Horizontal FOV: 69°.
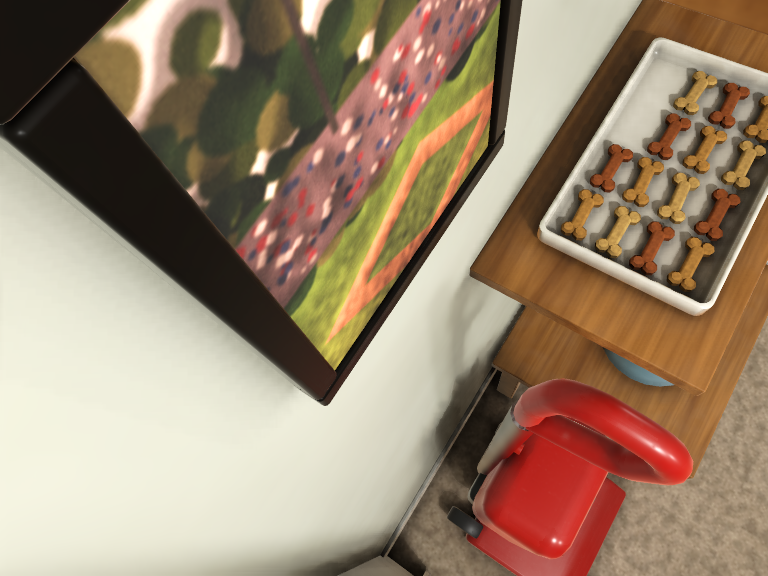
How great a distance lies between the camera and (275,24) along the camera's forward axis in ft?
0.434

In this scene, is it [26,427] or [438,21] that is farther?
[438,21]

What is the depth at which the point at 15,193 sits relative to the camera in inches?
4.68

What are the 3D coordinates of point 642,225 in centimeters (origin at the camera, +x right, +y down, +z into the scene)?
(25.8, -6.2, 55.9)

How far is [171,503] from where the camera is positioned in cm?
25.3

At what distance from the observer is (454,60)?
234 mm

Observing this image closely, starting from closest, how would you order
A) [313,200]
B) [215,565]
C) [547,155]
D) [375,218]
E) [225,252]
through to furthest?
[225,252], [313,200], [375,218], [215,565], [547,155]

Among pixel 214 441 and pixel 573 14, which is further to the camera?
pixel 573 14

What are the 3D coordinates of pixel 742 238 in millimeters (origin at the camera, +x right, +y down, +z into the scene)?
(333, -46, 521)

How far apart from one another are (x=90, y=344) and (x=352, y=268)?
0.382 feet

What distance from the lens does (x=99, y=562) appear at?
0.734 ft

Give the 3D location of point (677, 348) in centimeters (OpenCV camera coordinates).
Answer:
(27.0, 5.6, 51.5)

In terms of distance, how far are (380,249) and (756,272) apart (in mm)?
443

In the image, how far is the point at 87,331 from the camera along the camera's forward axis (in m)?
0.156

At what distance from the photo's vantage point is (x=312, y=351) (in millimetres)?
247

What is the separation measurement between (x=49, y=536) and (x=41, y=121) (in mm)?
156

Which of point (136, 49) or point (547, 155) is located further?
point (547, 155)

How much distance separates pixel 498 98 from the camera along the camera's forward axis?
0.302m

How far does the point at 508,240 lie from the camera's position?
1.891 feet

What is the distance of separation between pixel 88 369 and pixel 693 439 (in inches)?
47.56

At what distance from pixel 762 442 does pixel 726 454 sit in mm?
93

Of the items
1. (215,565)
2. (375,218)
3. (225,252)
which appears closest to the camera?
(225,252)

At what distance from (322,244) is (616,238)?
0.419m
